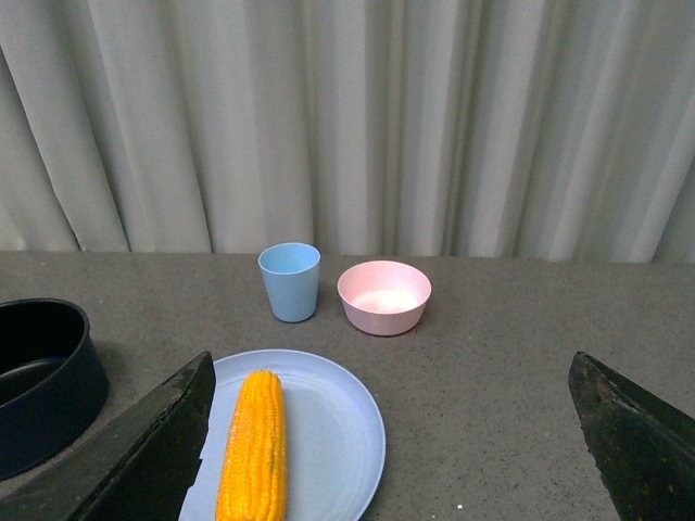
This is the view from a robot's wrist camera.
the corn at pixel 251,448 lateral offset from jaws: Left by 0.09 m.
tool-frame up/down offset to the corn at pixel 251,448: Down by 0.23 m.
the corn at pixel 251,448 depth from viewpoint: 0.34 m.
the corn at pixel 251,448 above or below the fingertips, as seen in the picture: Below.
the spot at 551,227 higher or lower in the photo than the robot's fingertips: Higher.
